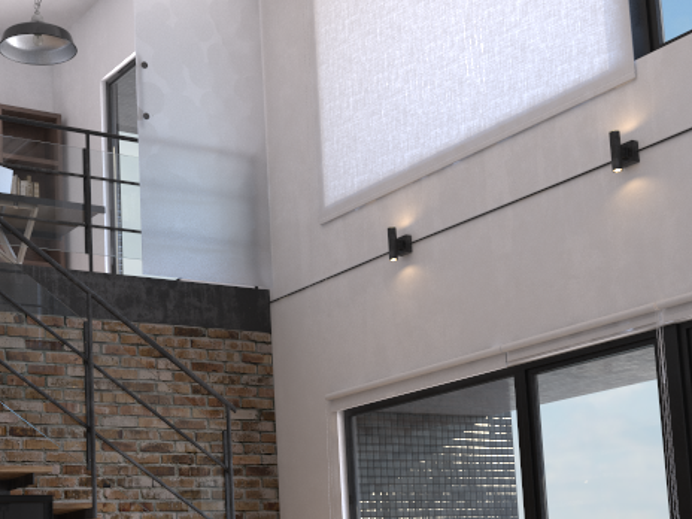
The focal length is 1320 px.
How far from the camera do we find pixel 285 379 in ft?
27.7

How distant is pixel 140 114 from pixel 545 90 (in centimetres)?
285

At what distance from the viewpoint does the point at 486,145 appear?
701 centimetres

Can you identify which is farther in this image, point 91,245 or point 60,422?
point 91,245

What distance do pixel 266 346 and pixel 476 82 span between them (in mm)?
2410

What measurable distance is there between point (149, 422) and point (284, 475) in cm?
165

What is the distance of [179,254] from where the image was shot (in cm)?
832

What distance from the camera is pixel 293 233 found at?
854 cm

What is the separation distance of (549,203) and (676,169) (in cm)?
81

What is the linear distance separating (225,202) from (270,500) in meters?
1.94

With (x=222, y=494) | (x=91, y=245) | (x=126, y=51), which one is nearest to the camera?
(x=222, y=494)

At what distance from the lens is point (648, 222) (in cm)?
603

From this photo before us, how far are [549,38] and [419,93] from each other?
41.3 inches

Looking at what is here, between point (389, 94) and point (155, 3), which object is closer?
point (389, 94)

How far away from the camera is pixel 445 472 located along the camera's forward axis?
7133 millimetres

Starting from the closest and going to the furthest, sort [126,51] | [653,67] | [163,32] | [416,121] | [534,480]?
[653,67] < [534,480] < [416,121] < [163,32] < [126,51]

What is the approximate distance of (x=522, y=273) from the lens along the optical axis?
6690 millimetres

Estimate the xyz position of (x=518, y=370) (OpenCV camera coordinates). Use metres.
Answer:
(0.88, 0.57, 6.71)

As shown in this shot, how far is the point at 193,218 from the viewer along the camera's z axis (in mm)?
8433

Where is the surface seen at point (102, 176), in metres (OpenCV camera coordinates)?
(-1.51, -0.51, 8.33)

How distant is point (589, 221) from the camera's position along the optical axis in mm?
6341

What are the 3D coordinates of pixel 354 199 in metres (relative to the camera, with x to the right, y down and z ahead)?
(0.05, -0.36, 7.98)

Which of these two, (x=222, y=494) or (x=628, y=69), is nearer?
(x=628, y=69)
